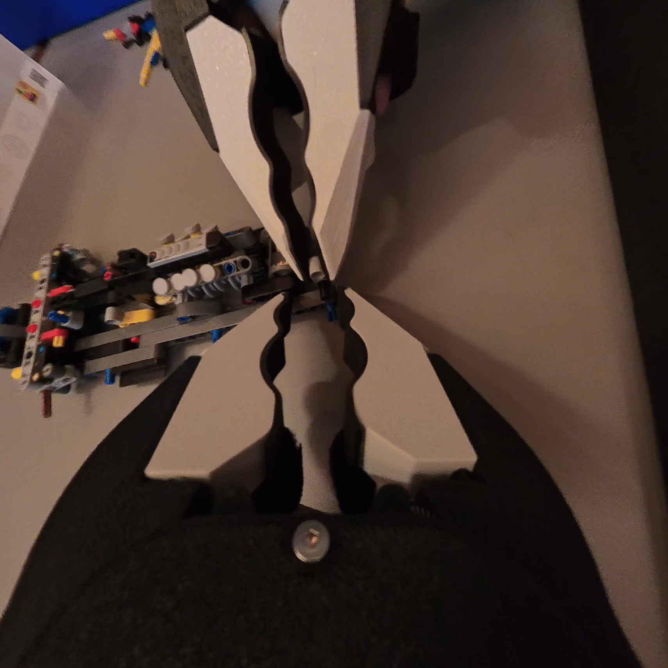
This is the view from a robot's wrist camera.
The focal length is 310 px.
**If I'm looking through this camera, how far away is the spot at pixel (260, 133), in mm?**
Estimated at 119 mm.

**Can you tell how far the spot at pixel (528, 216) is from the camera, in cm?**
15.4 cm, roughly.

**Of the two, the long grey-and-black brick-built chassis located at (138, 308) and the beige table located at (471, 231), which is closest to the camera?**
The beige table is closer.

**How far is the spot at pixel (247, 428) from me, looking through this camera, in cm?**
7.2 cm, roughly.

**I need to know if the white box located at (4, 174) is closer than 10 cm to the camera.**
no

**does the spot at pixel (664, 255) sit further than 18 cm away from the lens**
no

